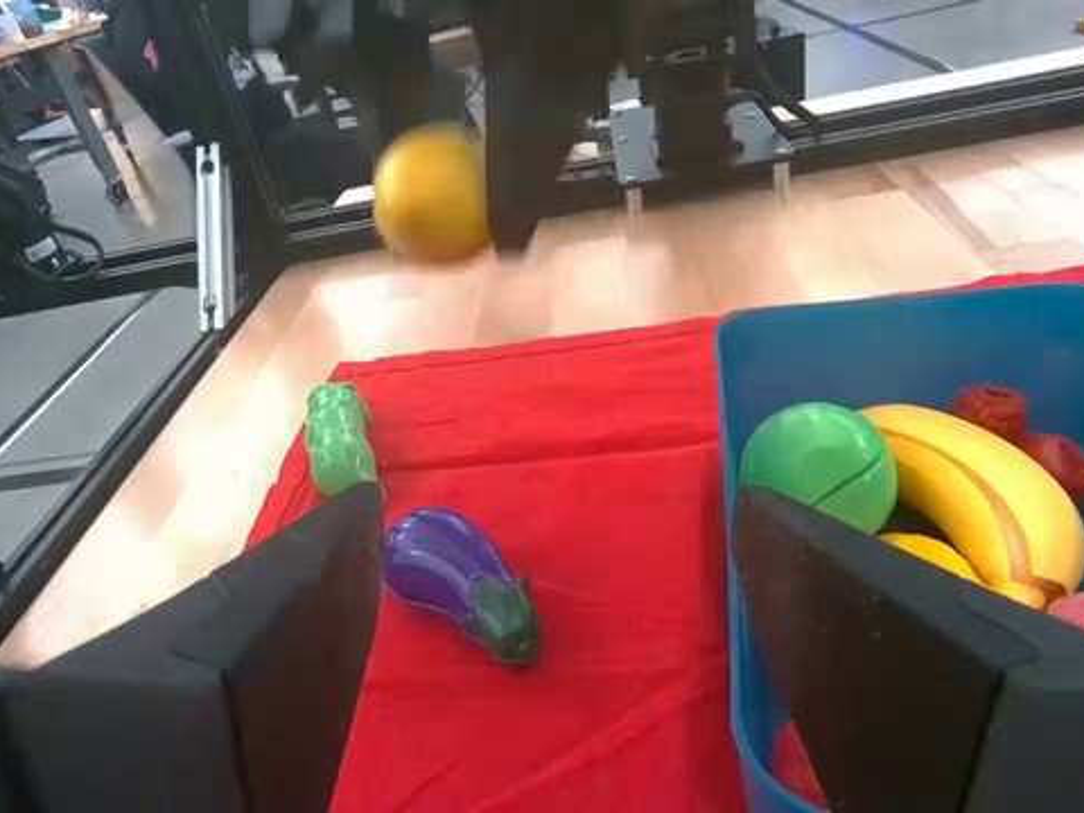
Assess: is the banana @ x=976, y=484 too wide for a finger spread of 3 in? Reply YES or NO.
NO
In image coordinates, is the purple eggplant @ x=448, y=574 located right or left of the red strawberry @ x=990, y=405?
left
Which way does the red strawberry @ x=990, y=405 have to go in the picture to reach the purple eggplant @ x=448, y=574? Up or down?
down
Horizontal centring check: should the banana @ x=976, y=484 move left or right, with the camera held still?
left
